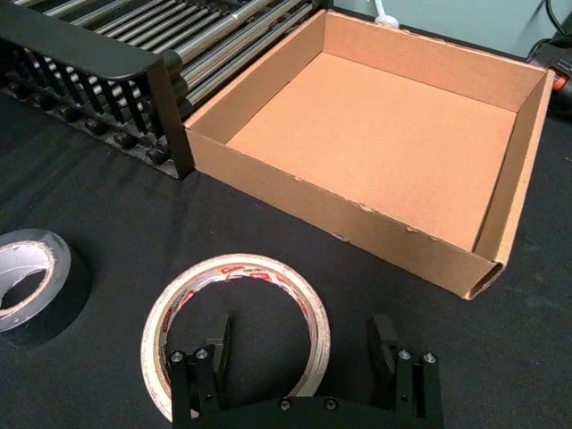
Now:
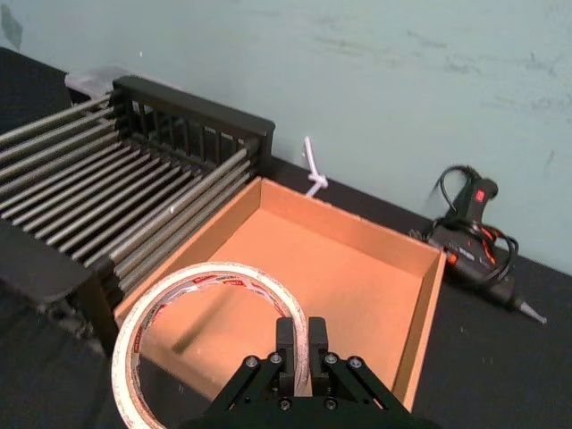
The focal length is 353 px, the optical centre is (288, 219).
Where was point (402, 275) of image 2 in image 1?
[492, 110]
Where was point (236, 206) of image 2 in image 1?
[301, 38]
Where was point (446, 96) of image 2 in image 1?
out of view
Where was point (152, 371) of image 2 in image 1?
[227, 191]
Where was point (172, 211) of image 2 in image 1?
[235, 18]
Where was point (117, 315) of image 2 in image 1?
[188, 127]
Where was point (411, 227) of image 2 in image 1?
hidden
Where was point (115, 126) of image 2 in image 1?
out of view
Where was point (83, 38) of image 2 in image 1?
out of view
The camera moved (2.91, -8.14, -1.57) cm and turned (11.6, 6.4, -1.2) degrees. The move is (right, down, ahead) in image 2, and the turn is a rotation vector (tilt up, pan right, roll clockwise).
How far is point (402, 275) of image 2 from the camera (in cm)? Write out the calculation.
Match in image 1: (492, 110)
Lens distortion: small
Corrected for the turn = (492, 110) rotated by (-11.6, -6.4, 1.2) degrees = (437, 192)
Parallax in y = 192 - 275 = -83 px
Pixels from centre = 192 - 219 = -27 px
Depth = (focal length * move down - pixels from centre * move ahead) / parallax = (353 * (-8.14) - (-27) * (-1.57)) / (-83) = (-2873.42 - 42.39) / (-83) = -2915.81 / (-83) = 35.1 cm
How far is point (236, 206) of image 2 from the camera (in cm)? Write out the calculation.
Match in image 1: (301, 38)
Lens distortion: small
Corrected for the turn = (301, 38) rotated by (-11.6, -6.4, 1.2) degrees = (265, 121)
Parallax in y = 121 - 206 = -85 px
Pixels from centre = 121 - 219 = -98 px
Depth = (focal length * move down - pixels from centre * move ahead) / parallax = (353 * (-8.14) - (-98) * (-1.57)) / (-85) = (-2873.42 - 153.86) / (-85) = -3027.28 / (-85) = 35.6 cm
